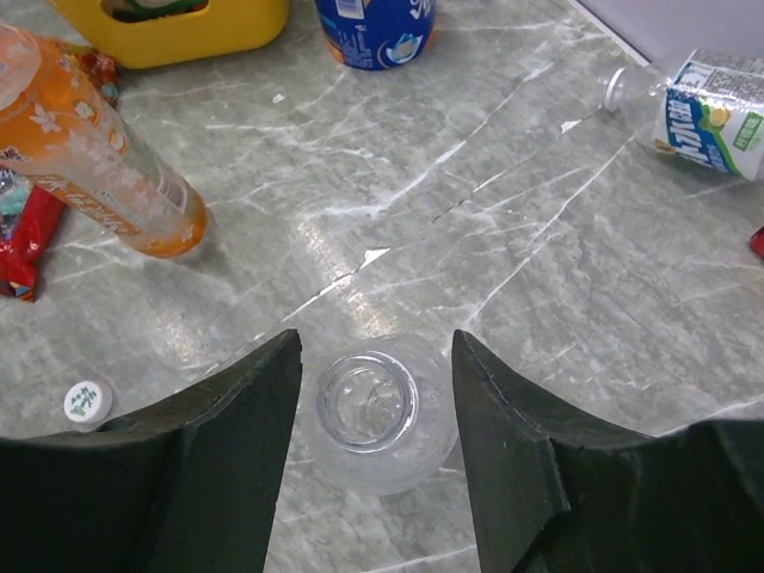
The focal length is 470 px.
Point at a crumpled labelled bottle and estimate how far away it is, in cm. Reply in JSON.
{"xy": [704, 96], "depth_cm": 30.6}
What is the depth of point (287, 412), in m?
0.129
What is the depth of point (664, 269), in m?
0.344
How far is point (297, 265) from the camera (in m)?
0.368
